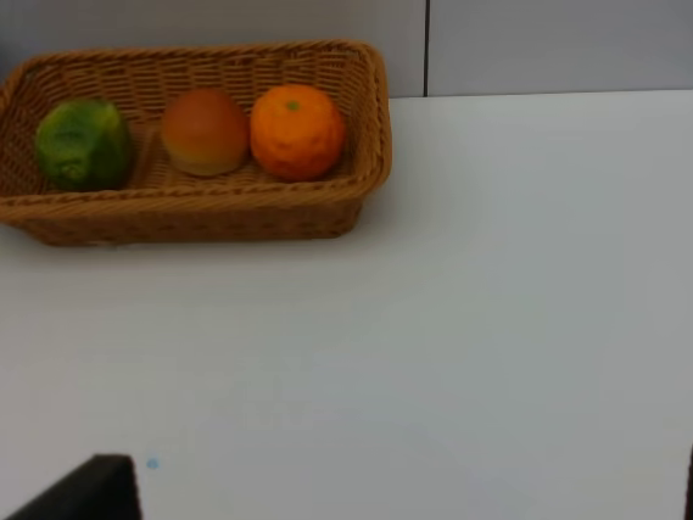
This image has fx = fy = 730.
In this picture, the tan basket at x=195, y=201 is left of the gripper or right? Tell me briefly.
Pretty sure it's left.
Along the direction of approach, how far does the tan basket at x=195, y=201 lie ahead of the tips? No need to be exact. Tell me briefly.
Approx. 38cm.
